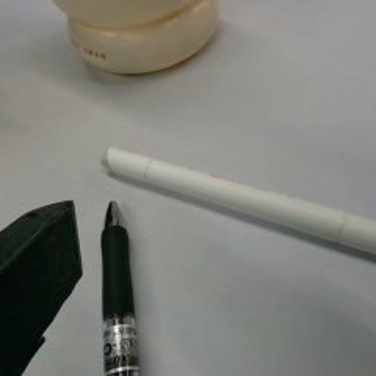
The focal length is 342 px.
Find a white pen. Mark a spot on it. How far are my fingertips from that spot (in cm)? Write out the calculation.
Where the fingertips would meet: at (239, 207), depth: about 11.2 cm
White pen: at (257, 202), depth: about 14.5 cm
Ahead = object depth - fingertip depth = 14.5 - 11.2 = 3.3 cm
Right of the fingertips: about 1.0 cm
Down from the fingertips: about 0.0 cm
Total distance = sqrt(ahead^2 + right^2 + down^2) = sqrt(3.3^2 + 1.0^2 + 0.0^2) = 3.4 cm
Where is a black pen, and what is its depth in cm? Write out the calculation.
Position in the image: (116, 298)
Edge pixels: (103, 289), (133, 288)
Size in the image = sqrt((133 - 103)^2 + (289 - 288)^2) = 30 px
Actual size: about 1.1 cm
Distance from the camera = focal length * actual size / size in the image = 342 * 1.1 / 30 = 12.5 cm
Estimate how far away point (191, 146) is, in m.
0.181
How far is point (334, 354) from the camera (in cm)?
11.6
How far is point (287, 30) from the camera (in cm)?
23.3
